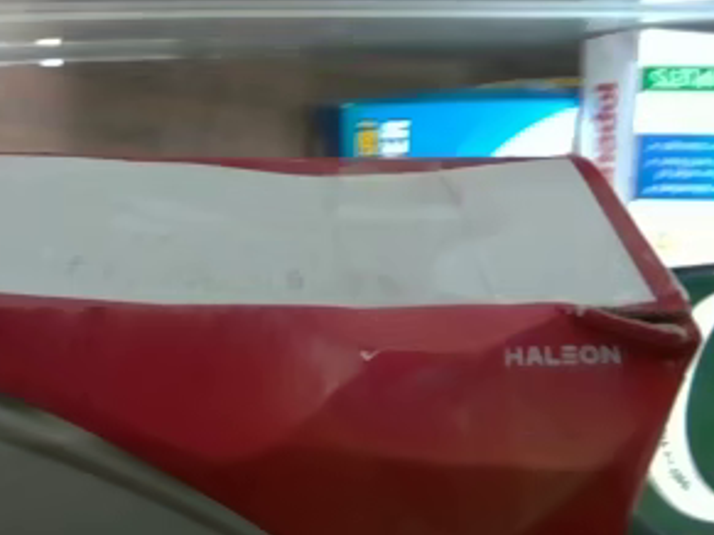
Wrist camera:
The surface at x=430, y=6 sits 8.4 in from the camera.
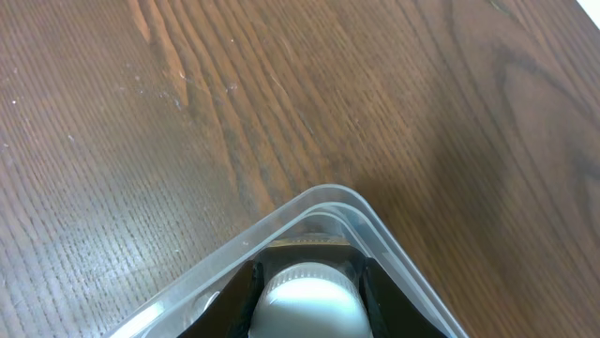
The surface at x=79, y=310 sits 7.8 in from the camera.
